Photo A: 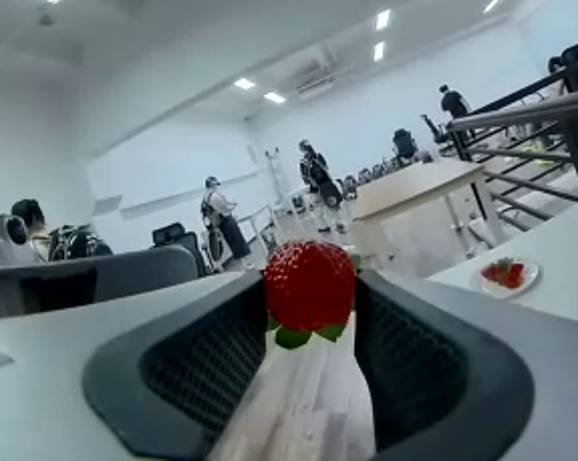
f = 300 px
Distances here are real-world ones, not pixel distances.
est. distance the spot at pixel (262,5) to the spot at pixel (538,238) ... 9 ft.
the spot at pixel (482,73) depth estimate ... 15 ft.
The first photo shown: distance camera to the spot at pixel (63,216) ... 9 ft.
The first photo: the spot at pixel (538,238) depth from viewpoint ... 2 ft.
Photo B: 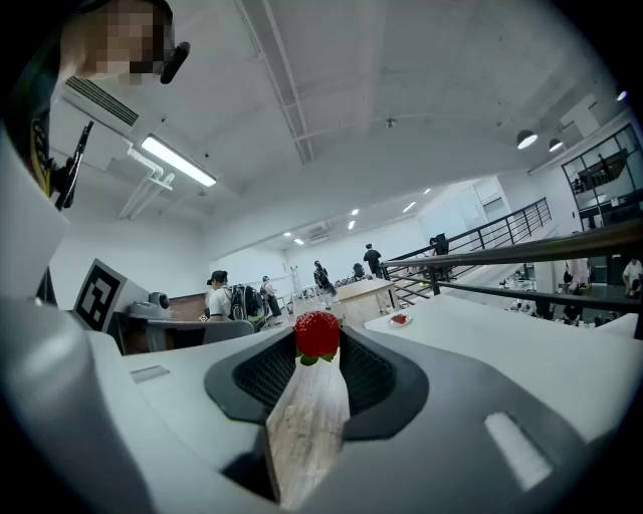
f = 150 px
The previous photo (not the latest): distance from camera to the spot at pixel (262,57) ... 8 ft.
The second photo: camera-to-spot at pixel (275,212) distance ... 10 ft.
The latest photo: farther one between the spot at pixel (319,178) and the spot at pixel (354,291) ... The spot at pixel (319,178).
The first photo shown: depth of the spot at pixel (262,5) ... 7 ft.
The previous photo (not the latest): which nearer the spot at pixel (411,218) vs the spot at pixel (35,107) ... The spot at pixel (35,107).
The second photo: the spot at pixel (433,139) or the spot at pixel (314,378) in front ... The spot at pixel (314,378).
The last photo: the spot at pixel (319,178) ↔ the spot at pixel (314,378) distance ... 11 ft.
